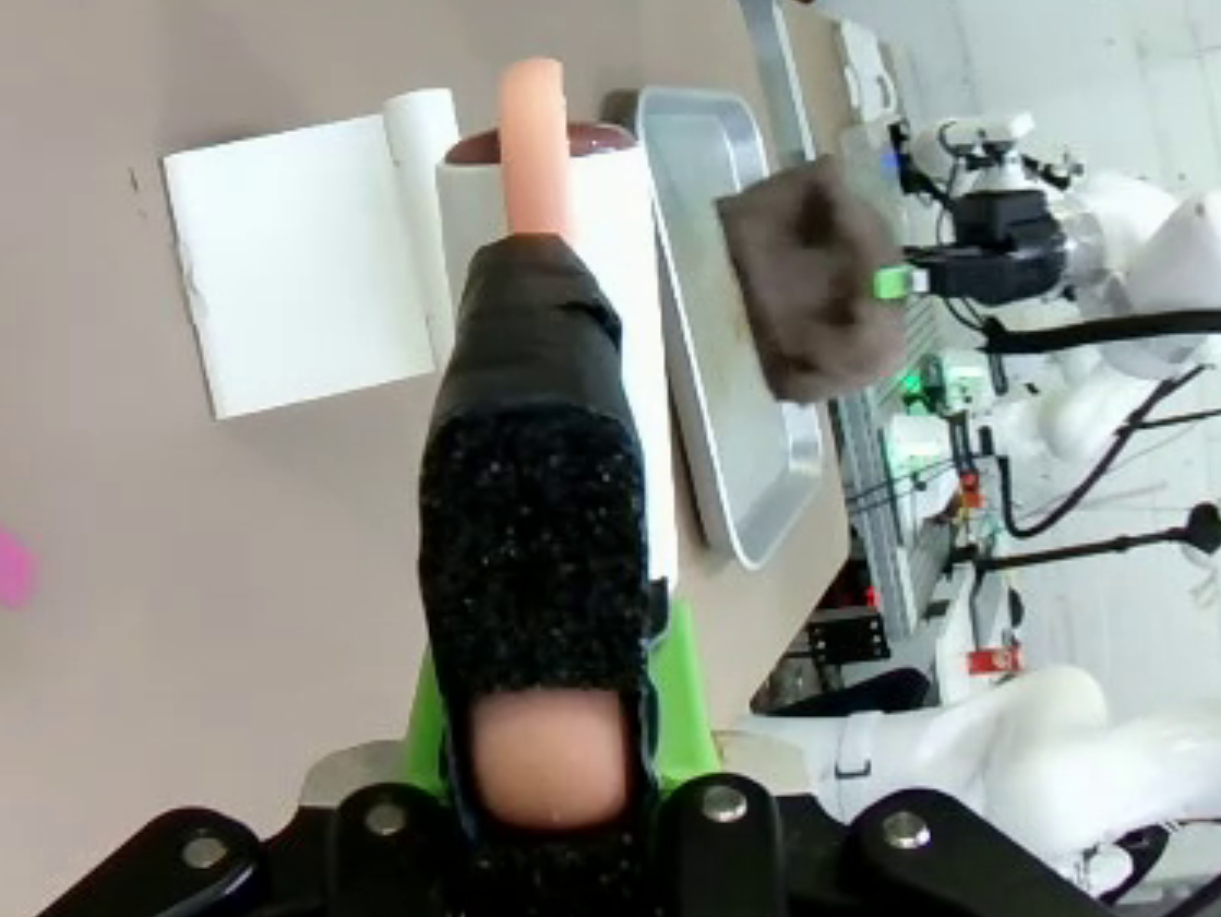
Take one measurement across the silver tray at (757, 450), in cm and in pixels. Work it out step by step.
Real size: about 36.2 cm
Edges: (679, 89), (776, 547)
Size in the image = sqrt((776 - 679)^2 + (547 - 89)^2) = 468 px
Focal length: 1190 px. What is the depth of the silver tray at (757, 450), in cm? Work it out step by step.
Depth = focal length * real size / size in the image = 1190 * 36.2 / 468 = 92.0 cm
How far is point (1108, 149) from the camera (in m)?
3.221
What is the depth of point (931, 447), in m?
2.028
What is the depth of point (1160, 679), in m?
3.256
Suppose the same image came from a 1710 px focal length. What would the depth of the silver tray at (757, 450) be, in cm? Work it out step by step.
Depth = focal length * real size / size in the image = 1710 * 36.2 / 468 = 132.3 cm
